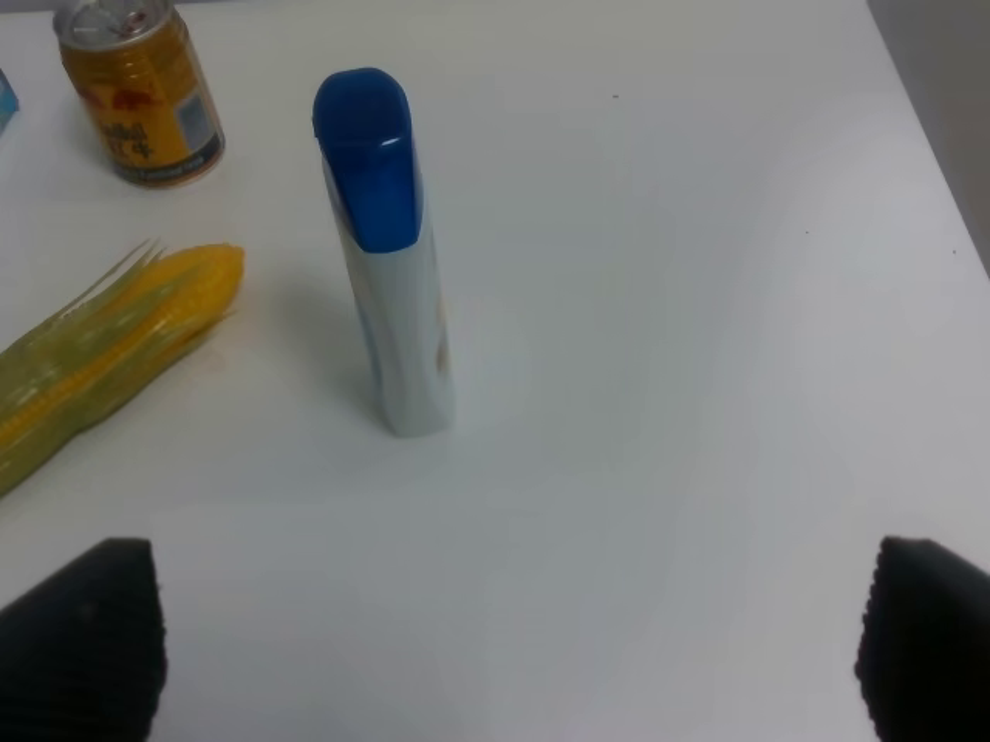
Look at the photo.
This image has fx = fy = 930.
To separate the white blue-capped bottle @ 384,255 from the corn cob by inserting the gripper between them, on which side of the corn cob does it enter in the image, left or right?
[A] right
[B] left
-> [A] right
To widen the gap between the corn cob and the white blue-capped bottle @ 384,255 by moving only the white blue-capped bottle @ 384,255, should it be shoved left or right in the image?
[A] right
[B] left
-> [A] right
